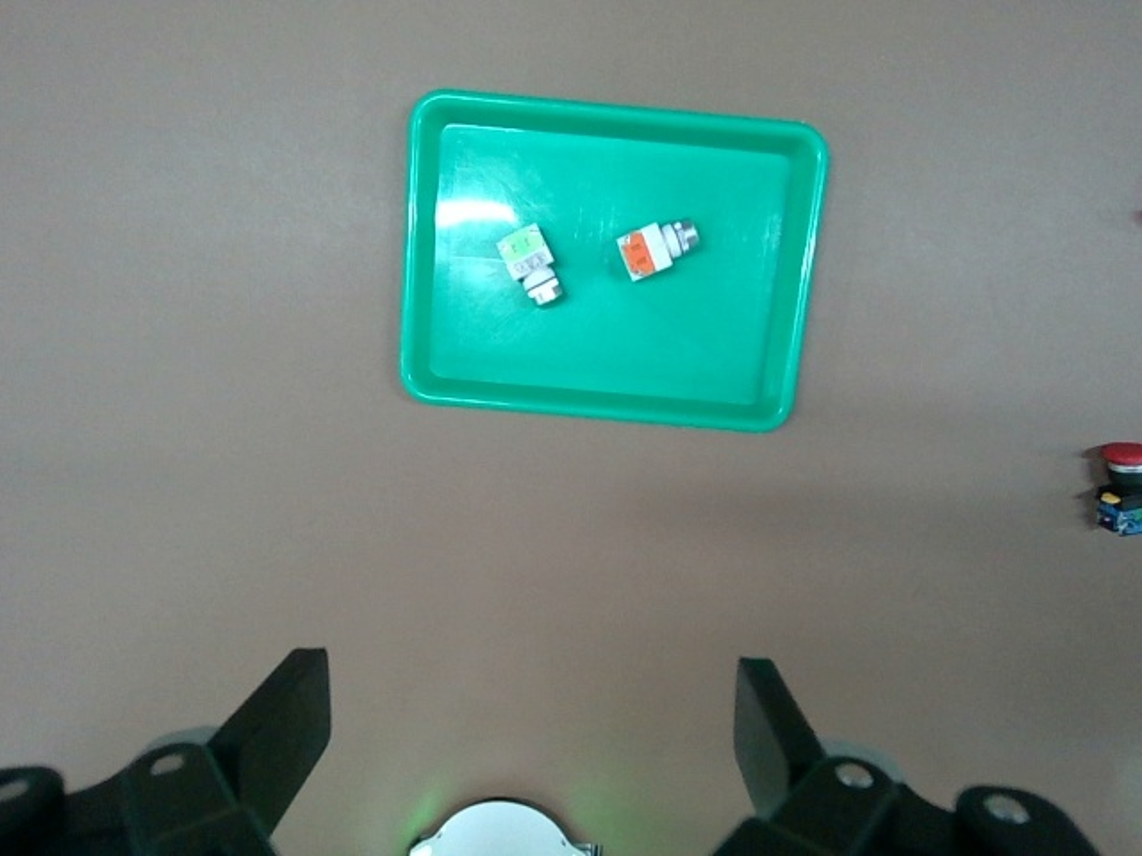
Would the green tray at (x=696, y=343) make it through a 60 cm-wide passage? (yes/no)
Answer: Yes
